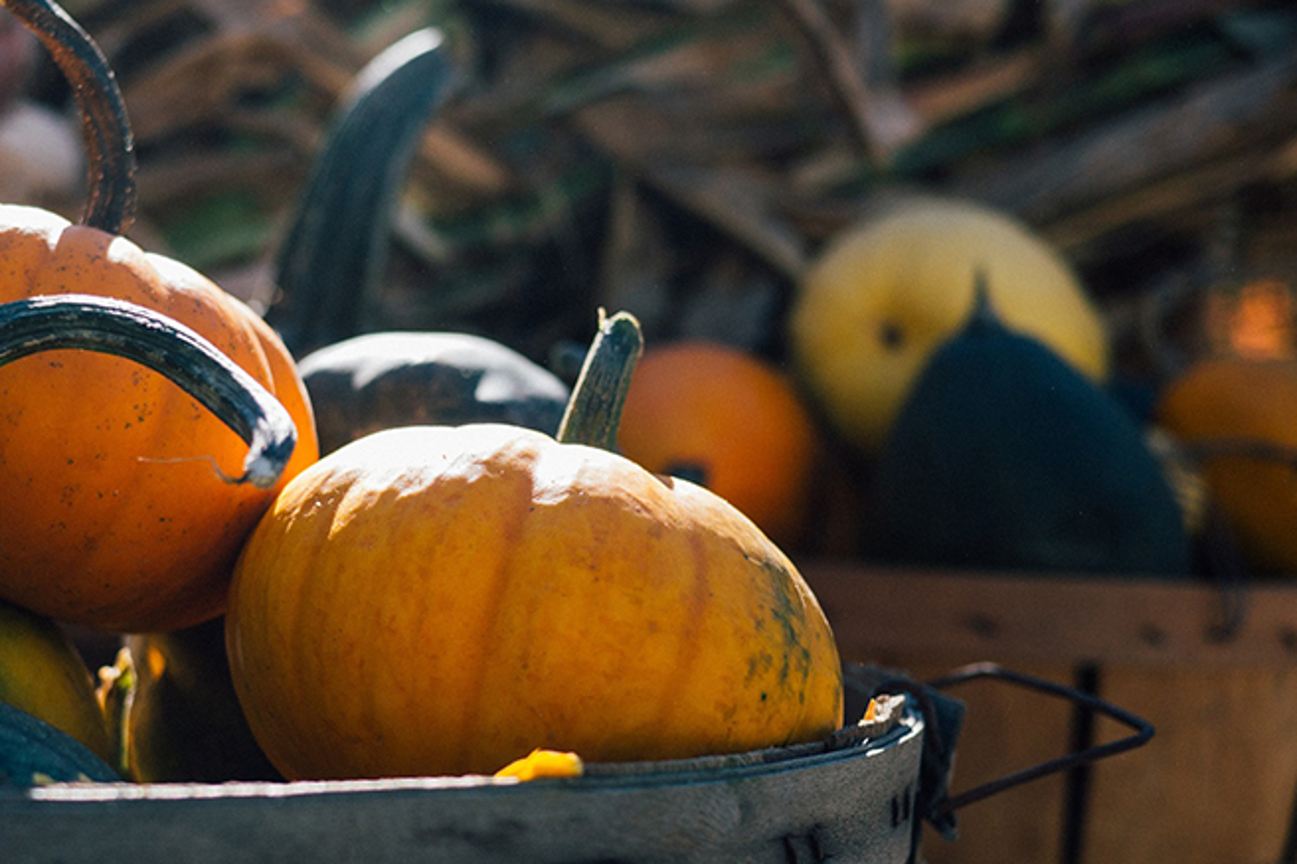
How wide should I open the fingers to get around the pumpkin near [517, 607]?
6.8 in
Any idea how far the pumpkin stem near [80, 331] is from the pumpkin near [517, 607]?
5.7 in
